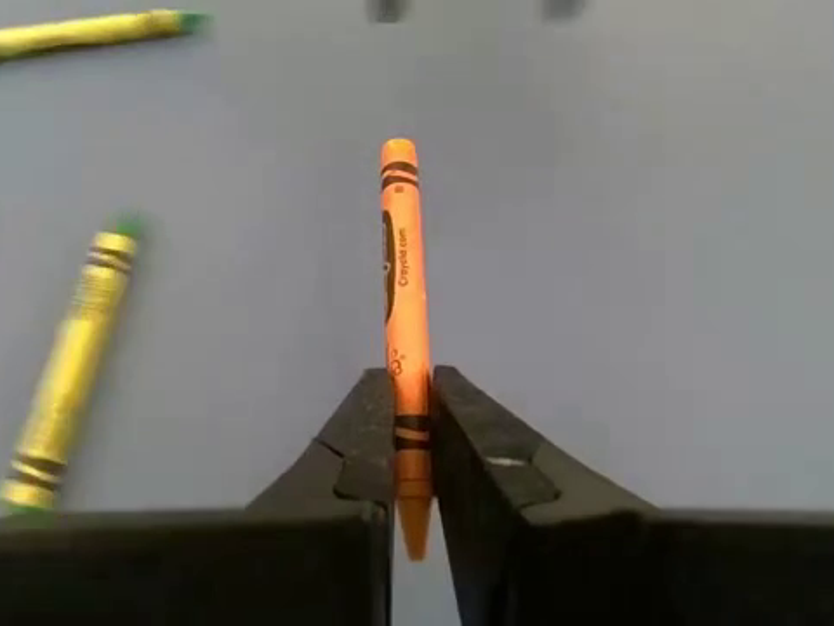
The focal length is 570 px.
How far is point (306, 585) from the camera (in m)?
0.036
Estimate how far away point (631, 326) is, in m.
0.182
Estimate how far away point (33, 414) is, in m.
0.149
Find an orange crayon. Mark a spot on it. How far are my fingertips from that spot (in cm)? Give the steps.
Where the fingertips would meet: at (415, 406), depth ≈ 10.9 cm
Orange crayon: at (403, 280), depth ≈ 11.4 cm
Ahead = object depth - fingertip depth = 11.4 - 10.9 = 0.5 cm
Right of the fingertips ≈ -0.2 cm
Down from the fingertips ≈ -2.4 cm
Straight-line distance = √(ahead² + right² + down²) = √(0.5² + (-0.2)² + (-2.4)²) = 2.5 cm
